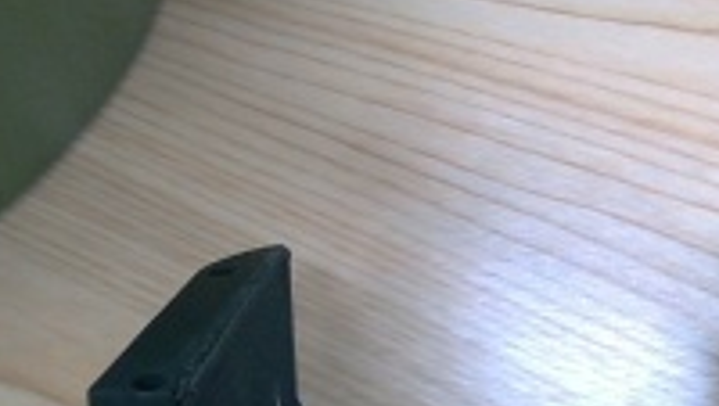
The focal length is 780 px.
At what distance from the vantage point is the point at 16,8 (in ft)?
0.39

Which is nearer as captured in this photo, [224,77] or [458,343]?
[458,343]

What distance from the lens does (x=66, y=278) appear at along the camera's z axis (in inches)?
5.02

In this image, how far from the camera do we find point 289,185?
0.13 m

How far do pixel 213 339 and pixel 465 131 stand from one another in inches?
2.82

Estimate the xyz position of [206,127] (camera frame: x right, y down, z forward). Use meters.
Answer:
(-0.026, -0.013, 0.140)

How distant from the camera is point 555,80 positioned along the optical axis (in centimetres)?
13.6

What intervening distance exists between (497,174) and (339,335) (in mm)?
37

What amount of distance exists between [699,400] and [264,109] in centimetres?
8.6

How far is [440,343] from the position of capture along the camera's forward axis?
0.11 meters

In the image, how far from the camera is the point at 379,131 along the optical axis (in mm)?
135

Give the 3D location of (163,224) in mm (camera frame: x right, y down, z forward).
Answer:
(-31, 4, 131)

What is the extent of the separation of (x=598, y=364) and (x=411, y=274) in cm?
3.1

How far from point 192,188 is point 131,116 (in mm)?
20

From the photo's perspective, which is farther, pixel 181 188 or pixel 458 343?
pixel 181 188

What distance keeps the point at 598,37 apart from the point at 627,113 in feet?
0.06

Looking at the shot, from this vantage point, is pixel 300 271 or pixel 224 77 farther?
pixel 224 77

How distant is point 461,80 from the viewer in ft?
0.46

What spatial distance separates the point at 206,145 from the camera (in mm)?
138

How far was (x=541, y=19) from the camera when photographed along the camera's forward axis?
0.474 feet

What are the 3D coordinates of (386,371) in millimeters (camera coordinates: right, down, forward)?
(4, 24, 112)
